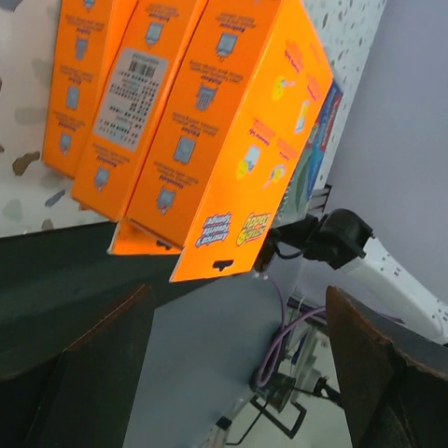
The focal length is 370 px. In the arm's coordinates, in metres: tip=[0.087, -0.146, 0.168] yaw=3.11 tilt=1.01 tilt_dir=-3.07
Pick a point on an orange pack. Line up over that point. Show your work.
Orange pack: pixel (161, 25)
Where the gripper would land: (4, 164)
Offset right in the image ≈ 0.075 m
Offset up in the image ≈ 0.066 m
Image right, in the arm's axes = (cos(yaw), sin(yaw)) = (cos(3.11), sin(3.11)) = (-1.000, 0.032)
Image up, in the arm's axes = (-sin(yaw), cos(yaw)) = (-0.032, -1.000)
Move = offset right · image right + offset up · image up = 0.075 · (-1.000, 0.032) + 0.066 · (-0.032, -1.000) = (-0.077, -0.064) m
New position = tip + move = (0.087, -0.146) + (-0.077, -0.064) = (0.010, -0.210) m
Distance to move = √((-0.077)² + (-0.064)²) = 0.100 m
Lined up to begin with (within 0.02 m)? 0.100 ≥ 0.02, so no
